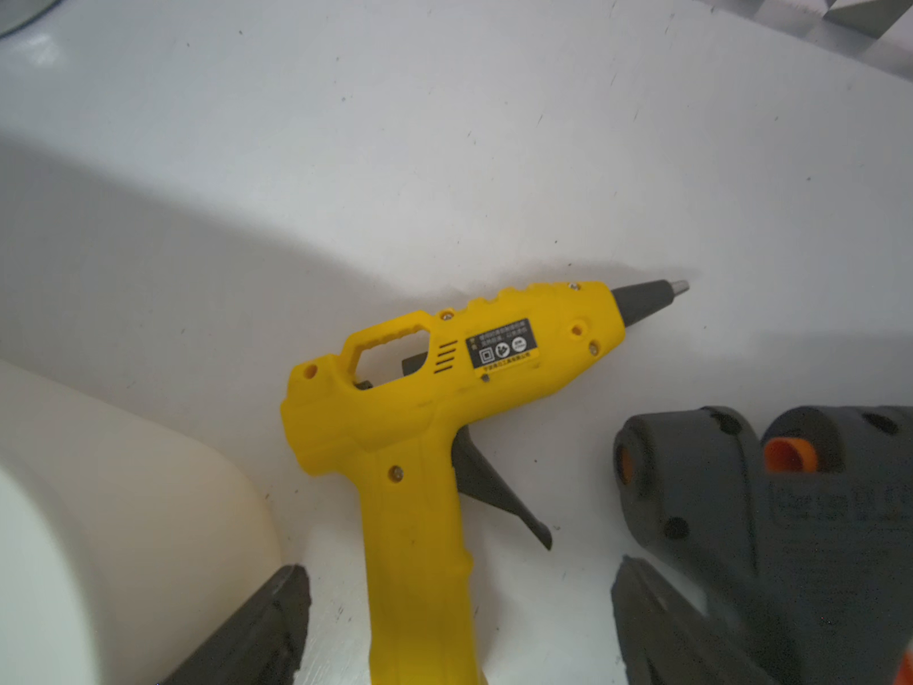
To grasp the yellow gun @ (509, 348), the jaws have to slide right.
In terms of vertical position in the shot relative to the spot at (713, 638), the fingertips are further up.
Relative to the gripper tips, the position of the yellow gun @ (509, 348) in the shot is higher.
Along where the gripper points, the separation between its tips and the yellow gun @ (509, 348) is 0.040 meters.
